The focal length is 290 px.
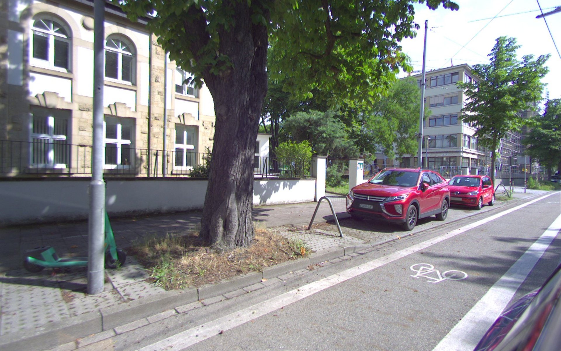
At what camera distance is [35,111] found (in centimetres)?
1140

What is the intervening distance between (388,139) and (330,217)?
72.6 ft

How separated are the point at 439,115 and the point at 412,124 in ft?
110

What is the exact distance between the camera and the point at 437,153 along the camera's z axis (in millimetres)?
57229

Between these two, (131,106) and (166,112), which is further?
(166,112)

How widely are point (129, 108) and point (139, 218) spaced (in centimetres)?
753

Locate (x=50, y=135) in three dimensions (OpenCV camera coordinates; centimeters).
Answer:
(-890, -138, 1143)

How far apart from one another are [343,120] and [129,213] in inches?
878

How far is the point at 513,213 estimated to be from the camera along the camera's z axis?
37.1 feet

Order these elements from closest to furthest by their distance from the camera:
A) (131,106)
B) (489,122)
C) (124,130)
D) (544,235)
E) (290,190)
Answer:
1. (544,235)
2. (290,190)
3. (131,106)
4. (124,130)
5. (489,122)

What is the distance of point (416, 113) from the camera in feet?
97.1

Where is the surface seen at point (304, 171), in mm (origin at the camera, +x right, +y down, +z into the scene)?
(1258, -31, 13265)

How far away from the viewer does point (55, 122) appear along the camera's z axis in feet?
38.9

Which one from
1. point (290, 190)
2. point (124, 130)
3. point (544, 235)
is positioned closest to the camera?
point (544, 235)

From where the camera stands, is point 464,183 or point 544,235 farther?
point 464,183

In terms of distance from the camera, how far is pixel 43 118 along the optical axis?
12.1 metres

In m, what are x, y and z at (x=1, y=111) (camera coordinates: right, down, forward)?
(-9.69, -2.08, 10.22)

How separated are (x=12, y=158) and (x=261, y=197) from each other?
6753 mm

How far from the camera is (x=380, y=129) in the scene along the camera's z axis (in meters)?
27.5

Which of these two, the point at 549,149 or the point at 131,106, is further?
the point at 549,149

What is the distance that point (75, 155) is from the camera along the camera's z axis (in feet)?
38.6

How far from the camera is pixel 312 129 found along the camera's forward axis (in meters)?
20.5

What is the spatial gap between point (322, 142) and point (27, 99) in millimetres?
16549
